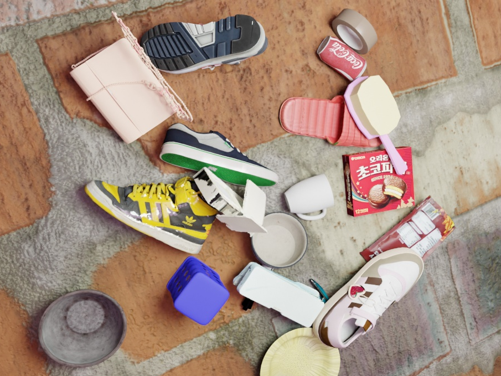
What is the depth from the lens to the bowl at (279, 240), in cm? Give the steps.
Edge pixels: (251, 240), (307, 240)
True span parallel to the image plane ≈ 11.6 cm
Span in pixels = 307 - 251 = 56 px
Focal length ≈ 510 px
Depth = focal length · true span / span in pixels = 510 · 11.6 / 56 = 105.6 cm
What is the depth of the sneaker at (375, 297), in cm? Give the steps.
Edge pixels: (322, 342), (414, 251)
True span parallel to the image plane ≈ 27.6 cm
Span in pixels = √((414 - 322)² + (342 - 251)²) = 129 px
Depth = focal length · true span / span in pixels = 510 · 27.6 / 129 = 109.1 cm
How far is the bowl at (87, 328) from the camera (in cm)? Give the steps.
Edge pixels: (38, 328), (126, 328)
True span parallel to the image plane ≈ 16.2 cm
Span in pixels = 126 - 38 = 88 px
Depth = focal length · true span / span in pixels = 510 · 16.2 / 88 = 93.9 cm
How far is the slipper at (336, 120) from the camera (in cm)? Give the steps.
Edge pixels: (280, 107), (380, 144)
True span parallel to the image plane ≈ 22.2 cm
Span in pixels = √((380 - 280)² + (144 - 107)²) = 107 px
Depth = focal length · true span / span in pixels = 510 · 22.2 / 107 = 105.8 cm
